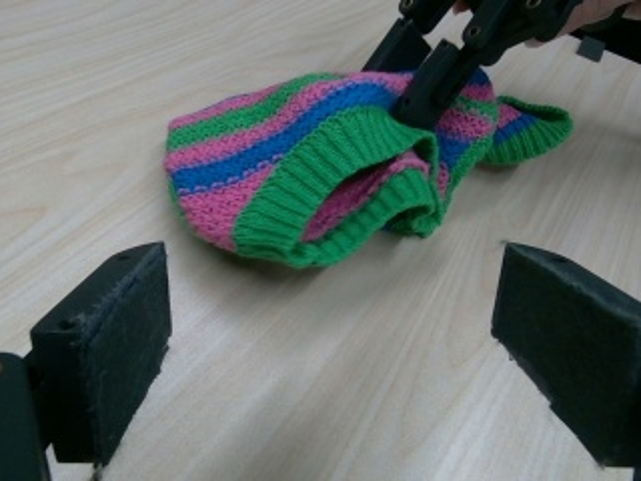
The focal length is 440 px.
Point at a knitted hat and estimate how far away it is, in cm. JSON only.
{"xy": [301, 173], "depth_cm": 15.9}
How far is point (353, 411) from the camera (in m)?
0.148
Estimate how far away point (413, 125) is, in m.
0.176
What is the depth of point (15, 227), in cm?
17.3
